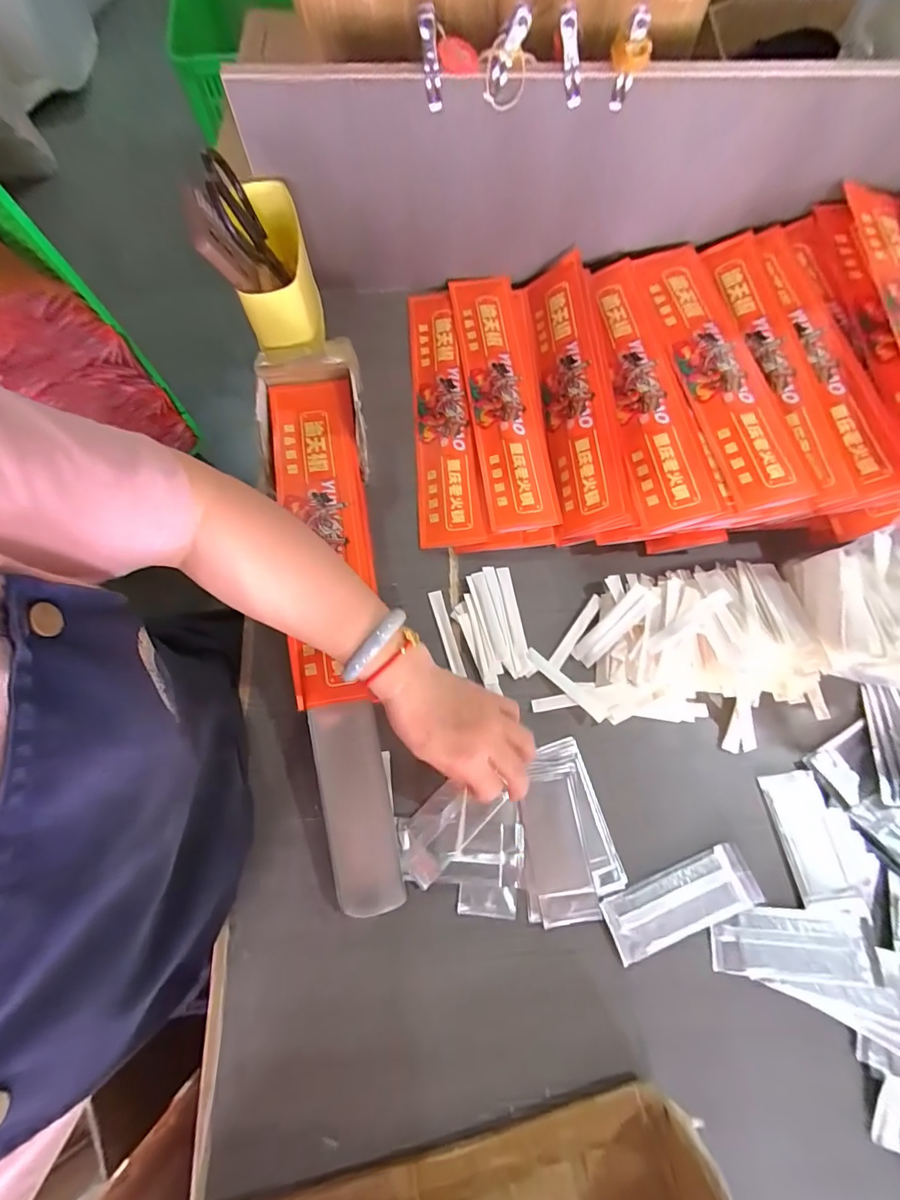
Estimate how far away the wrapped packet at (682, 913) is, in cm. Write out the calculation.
Endpoints: (611, 935), (749, 870)
True size ~ 12.8 cm
Size in pixels = sqrt((749 - 611)**2 + (935 - 870)**2) = 153 px
Focal length ~ 480 px
Distance = focal length * true size / size in pixels = 480 * 12.8 / 153 = 40.2 cm
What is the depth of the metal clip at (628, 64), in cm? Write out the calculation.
Endpoints: (646, 4), (612, 111)
True size ~ 9.5 cm
Size in pixels = sqrt((646 - 612)**2 + (111 - 4)**2) = 112 px
Distance = focal length * true size / size in pixels = 480 * 9.5 / 112 = 40.7 cm
